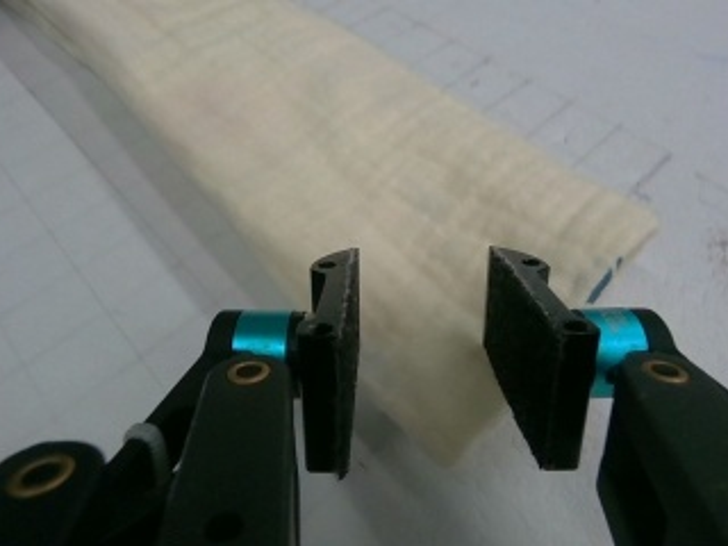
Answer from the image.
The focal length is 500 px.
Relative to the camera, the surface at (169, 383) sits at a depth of 12.5 centimeters.
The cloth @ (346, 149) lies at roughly 13.7 centimeters from the camera.
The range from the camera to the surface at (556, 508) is 10.5 centimeters.
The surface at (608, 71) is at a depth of 19.1 centimeters.
